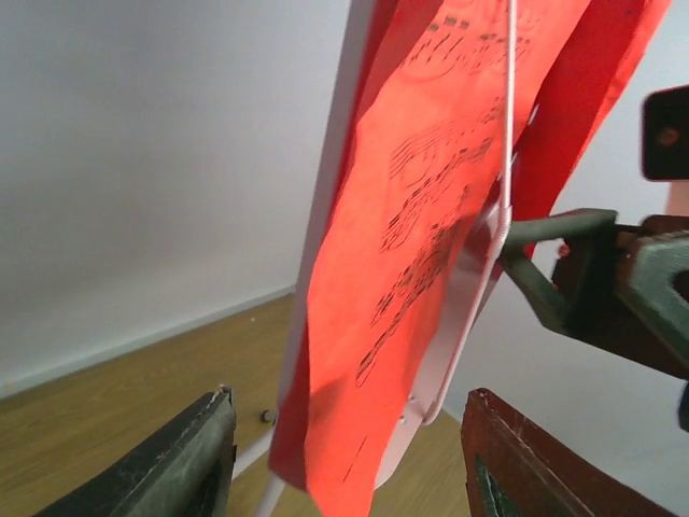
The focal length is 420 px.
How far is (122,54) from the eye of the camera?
484 millimetres

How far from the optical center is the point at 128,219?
0.60 m

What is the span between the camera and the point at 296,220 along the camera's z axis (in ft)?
3.04

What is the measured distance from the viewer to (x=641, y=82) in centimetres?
62.8

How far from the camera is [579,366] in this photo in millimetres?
759

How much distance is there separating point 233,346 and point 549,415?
625 millimetres

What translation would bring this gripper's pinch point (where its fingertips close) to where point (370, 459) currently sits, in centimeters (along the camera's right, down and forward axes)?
(0.9, 3.4, 5.2)

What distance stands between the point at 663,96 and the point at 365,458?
211 millimetres

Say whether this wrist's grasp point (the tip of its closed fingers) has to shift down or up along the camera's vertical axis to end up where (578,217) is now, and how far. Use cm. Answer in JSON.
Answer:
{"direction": "up", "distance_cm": 5.6}

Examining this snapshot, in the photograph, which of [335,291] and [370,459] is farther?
[370,459]

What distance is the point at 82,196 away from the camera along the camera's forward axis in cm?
53.5

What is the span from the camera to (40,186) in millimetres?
490

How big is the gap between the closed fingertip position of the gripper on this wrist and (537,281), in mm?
131

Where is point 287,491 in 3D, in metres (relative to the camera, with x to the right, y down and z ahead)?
(-0.079, 0.331, 0.607)

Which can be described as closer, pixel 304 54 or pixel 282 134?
pixel 304 54

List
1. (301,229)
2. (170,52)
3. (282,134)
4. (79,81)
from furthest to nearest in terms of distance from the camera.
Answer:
1. (301,229)
2. (282,134)
3. (170,52)
4. (79,81)

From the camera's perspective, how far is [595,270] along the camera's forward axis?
204 millimetres

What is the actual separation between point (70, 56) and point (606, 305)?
0.54 m

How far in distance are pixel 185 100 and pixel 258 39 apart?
0.471ft

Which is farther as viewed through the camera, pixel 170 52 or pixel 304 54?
pixel 304 54

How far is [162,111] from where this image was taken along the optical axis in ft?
1.83

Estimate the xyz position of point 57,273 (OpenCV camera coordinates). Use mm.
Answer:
(-386, 14, 565)

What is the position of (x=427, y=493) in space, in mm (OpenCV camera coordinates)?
(139, 378, 687)

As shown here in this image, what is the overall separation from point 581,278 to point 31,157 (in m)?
0.55

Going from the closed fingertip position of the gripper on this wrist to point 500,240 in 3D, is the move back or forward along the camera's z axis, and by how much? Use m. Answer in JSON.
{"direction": "forward", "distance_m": 0.069}

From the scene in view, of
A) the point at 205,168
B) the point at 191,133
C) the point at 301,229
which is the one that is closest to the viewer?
the point at 191,133

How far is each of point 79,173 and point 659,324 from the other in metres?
0.59
